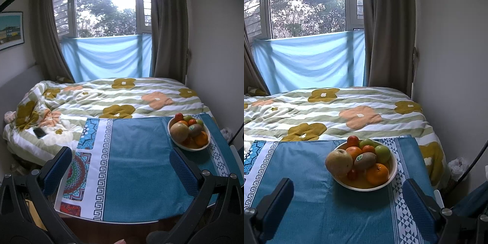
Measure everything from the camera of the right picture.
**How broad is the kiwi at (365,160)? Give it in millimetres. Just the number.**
57

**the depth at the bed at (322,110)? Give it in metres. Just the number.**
1.114

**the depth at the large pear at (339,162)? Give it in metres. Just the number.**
0.373

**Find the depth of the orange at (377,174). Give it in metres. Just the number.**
0.372

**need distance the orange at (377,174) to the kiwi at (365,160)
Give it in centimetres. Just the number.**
4.8

